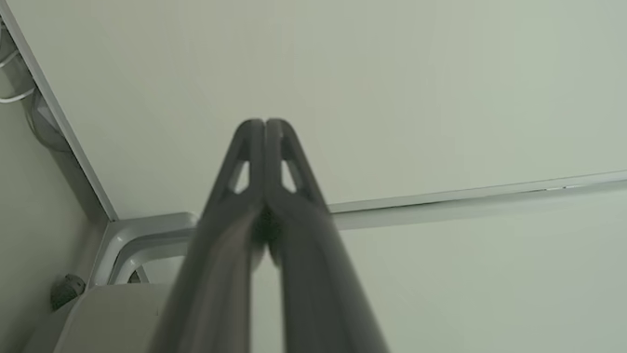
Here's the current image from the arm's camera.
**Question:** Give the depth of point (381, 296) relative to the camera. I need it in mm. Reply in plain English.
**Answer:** The depth of point (381, 296) is 1122 mm.

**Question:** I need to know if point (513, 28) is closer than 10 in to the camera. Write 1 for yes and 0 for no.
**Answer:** 0

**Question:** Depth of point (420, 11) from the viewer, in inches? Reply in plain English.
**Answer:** From the lens, point (420, 11) is about 26.7 in away.

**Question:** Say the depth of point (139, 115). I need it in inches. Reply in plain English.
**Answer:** Relative to the camera, point (139, 115) sits at a depth of 30.8 in.

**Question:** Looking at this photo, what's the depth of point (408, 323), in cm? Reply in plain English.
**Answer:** Point (408, 323) has a depth from the camera of 121.3 cm.

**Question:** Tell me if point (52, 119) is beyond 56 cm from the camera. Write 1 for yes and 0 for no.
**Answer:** 1

